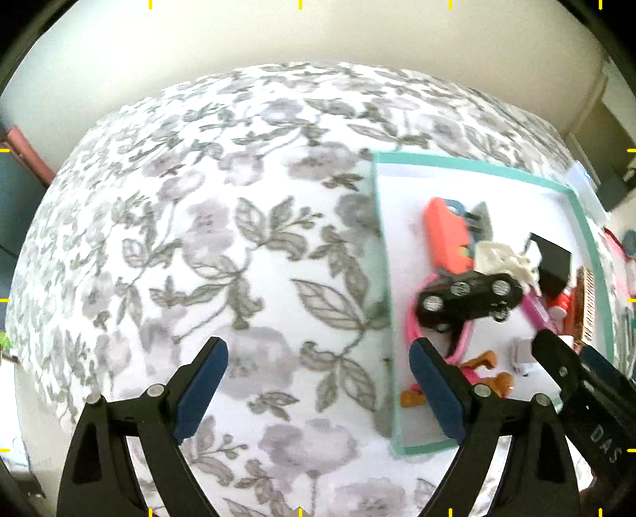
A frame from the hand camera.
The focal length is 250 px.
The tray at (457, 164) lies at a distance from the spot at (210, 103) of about 37 cm.
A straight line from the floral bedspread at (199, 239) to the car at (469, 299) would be 22 cm long.
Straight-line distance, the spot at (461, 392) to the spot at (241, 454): 16 cm.
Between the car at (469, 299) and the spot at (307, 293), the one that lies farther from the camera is the spot at (307, 293).
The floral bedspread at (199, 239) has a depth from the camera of 21 cm.
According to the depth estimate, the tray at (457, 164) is 19 cm from the camera.
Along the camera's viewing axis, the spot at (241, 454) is 14 cm out.
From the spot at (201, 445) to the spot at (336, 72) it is 51 cm.
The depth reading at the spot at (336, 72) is 30 cm.
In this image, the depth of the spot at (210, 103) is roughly 30 cm.
